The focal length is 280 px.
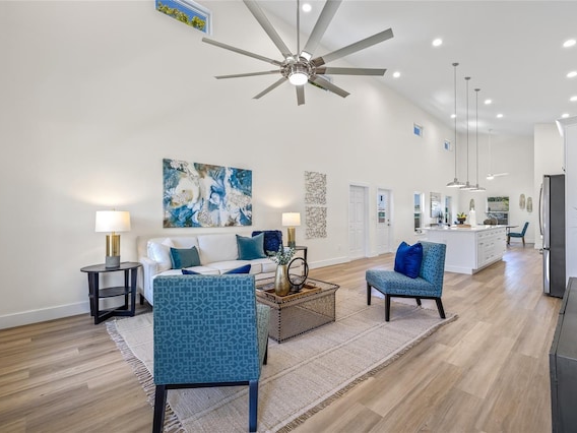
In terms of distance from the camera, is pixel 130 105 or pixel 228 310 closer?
pixel 228 310

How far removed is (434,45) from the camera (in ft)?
19.6

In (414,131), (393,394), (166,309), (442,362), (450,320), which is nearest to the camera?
(166,309)

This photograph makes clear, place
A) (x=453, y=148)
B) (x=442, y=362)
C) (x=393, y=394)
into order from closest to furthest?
1. (x=393, y=394)
2. (x=442, y=362)
3. (x=453, y=148)

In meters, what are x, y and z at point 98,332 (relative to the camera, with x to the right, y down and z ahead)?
(-2.01, 1.23, 3.10)

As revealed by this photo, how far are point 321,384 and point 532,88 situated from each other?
9660 mm

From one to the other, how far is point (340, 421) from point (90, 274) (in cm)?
315

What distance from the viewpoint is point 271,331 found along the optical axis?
2.81 metres

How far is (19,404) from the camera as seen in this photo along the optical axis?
76.4 inches

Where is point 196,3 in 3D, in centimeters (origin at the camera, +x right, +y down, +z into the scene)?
(-146, -339, 460)

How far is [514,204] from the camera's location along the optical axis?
1165cm

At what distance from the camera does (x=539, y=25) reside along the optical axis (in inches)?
200

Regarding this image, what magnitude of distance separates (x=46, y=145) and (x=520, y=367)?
529cm

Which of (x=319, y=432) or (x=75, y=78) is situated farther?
(x=75, y=78)

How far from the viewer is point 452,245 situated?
5854 mm

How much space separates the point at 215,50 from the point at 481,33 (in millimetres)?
5106

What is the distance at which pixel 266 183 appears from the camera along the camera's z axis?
5596mm

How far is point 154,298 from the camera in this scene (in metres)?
1.51

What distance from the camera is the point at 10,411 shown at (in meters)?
1.87

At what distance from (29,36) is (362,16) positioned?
202 inches

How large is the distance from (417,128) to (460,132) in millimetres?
4290

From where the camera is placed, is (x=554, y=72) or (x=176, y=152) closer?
(x=176, y=152)

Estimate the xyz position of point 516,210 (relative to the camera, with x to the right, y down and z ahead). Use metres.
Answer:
(9.63, -0.24, 11.59)
